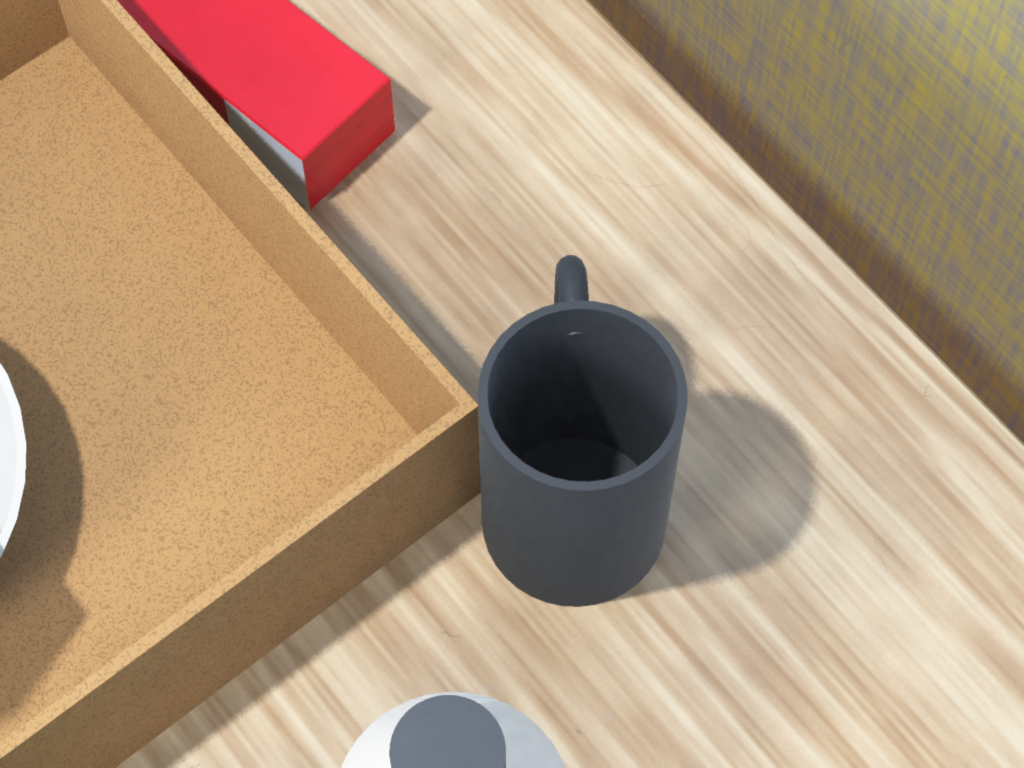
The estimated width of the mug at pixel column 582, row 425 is 2.5 inches.
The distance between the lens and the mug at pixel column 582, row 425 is 31.2 inches.
